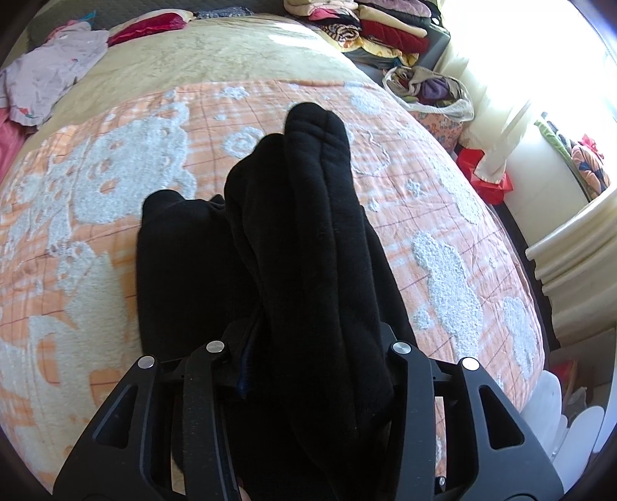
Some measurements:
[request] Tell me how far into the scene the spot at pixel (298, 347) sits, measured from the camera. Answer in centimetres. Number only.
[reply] 7.4
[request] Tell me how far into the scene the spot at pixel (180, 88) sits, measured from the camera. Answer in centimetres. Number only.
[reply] 34.0
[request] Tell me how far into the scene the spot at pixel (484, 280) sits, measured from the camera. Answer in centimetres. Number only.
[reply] 26.4
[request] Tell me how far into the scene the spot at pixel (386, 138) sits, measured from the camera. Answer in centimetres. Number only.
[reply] 37.1
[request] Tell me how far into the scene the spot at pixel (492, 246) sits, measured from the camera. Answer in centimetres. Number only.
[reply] 30.2
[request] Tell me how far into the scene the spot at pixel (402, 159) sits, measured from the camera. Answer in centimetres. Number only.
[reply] 34.9
